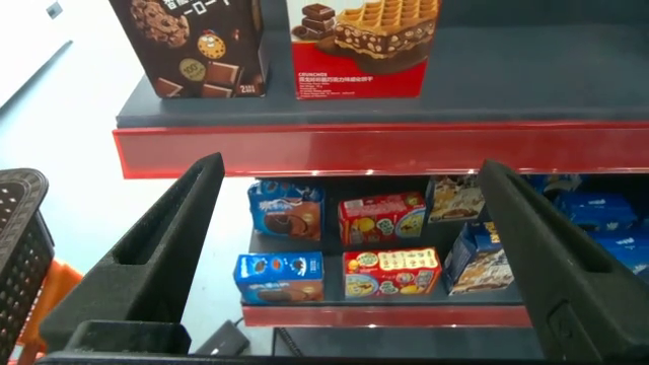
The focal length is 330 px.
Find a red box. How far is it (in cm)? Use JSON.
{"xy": [395, 272], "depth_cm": 50.8}
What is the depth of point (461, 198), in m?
0.604
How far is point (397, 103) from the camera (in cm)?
24.4
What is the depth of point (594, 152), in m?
0.243
